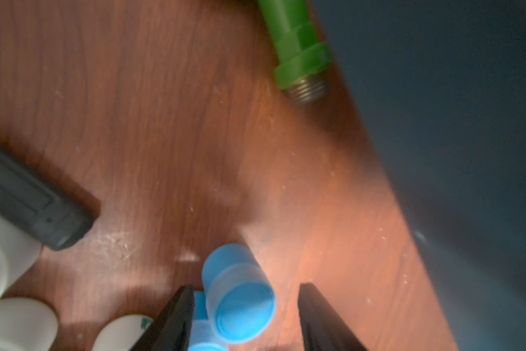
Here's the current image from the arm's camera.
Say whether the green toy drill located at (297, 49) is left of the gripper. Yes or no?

no

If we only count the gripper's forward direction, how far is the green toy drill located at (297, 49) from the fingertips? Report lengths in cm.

roughly 4.0 cm

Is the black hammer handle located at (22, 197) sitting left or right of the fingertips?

left

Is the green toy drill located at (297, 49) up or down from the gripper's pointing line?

up

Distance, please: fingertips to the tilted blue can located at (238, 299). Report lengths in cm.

roughly 0.6 cm

